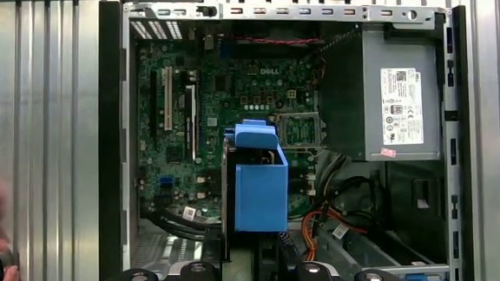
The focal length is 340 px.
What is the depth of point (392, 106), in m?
0.35
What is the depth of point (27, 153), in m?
0.48
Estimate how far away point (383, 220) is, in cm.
48.0
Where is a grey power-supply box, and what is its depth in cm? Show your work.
Location: (381, 94)
Edge pixels: (377, 29), (382, 159)
Span in the image = √((382 - 377)² + (159 - 29)²) = 130 px
Physical span ≈ 13.2 cm
Depth = focal length · physical span / span in the image = 340 · 13.2 / 130 = 34.5 cm
